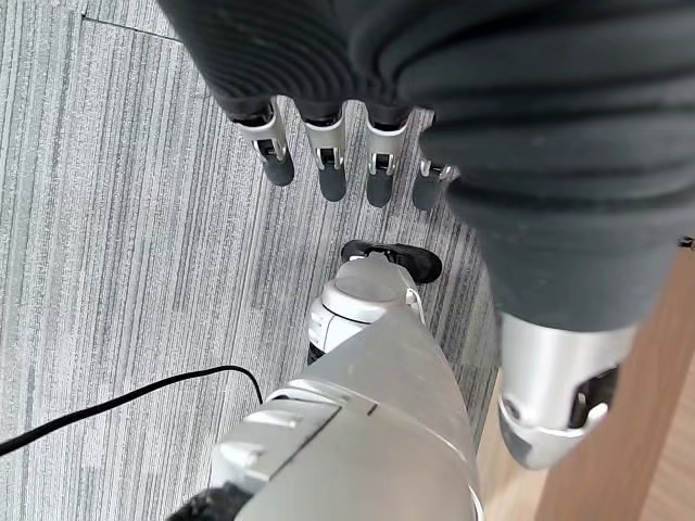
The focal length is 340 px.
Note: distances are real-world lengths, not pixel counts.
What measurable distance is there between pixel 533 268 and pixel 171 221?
0.64m

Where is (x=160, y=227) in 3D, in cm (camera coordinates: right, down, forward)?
(-33.5, -9.0, 58.8)

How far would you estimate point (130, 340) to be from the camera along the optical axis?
610 mm

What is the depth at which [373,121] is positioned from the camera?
0.486ft

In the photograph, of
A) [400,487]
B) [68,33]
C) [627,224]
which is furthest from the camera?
[68,33]

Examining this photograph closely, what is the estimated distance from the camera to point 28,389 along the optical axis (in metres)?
0.60

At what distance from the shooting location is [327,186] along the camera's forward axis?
0.620 ft

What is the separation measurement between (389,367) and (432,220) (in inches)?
19.89

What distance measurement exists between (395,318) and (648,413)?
70.0 centimetres

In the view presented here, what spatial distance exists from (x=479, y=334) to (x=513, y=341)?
2.102ft

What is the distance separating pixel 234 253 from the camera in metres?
0.61

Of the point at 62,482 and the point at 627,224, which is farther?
the point at 62,482

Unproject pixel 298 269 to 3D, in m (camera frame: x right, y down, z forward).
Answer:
(-0.105, -0.018, 0.621)

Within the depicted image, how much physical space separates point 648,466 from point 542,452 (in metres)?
0.85

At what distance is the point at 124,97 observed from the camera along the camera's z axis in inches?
21.87

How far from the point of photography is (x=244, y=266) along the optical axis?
2.003 ft

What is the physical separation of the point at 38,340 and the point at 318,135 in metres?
0.71

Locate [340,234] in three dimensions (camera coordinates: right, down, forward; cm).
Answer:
(-2.8, -8.2, 61.9)

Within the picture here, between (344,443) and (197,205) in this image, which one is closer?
(344,443)

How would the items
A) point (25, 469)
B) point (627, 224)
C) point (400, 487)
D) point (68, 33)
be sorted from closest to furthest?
point (627, 224) → point (400, 487) → point (68, 33) → point (25, 469)

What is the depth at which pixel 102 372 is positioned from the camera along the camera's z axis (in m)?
0.61

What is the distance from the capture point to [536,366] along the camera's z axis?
0.237 feet
